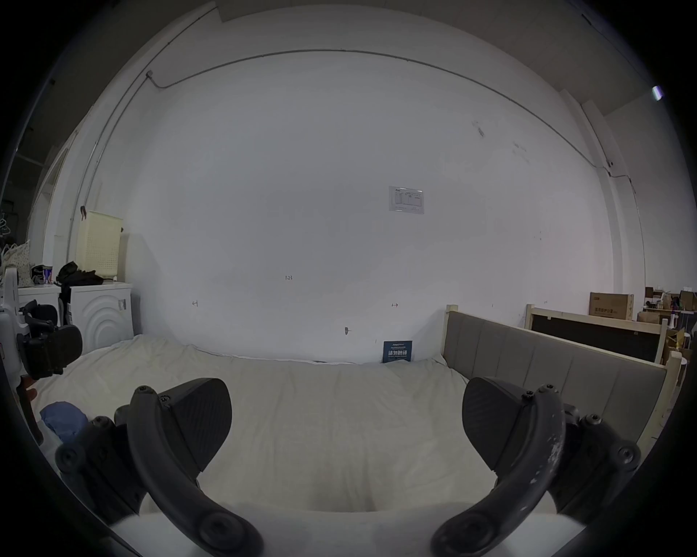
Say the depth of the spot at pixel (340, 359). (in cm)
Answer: 114.7
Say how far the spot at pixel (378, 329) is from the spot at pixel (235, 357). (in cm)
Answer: 84.3
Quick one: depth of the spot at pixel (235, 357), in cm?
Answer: 100.4
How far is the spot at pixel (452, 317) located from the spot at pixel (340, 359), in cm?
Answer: 68.8
